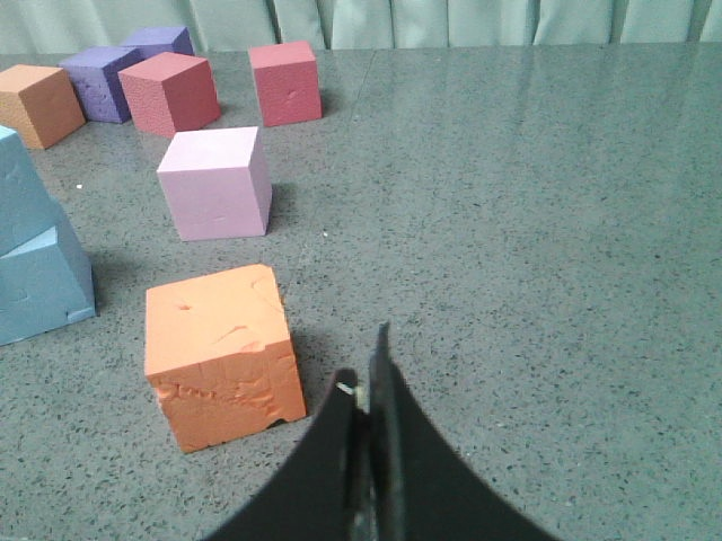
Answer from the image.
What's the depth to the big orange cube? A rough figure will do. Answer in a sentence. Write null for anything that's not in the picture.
Along the camera's viewing axis, the big orange cube is 244 millimetres out.
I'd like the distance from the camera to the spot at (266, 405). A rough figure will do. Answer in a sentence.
The camera sees the spot at (266, 405) at a depth of 270 millimetres.
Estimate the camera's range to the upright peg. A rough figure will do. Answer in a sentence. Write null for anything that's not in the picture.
null
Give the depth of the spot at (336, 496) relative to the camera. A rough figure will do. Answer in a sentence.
The distance from the camera to the spot at (336, 496) is 70 millimetres.
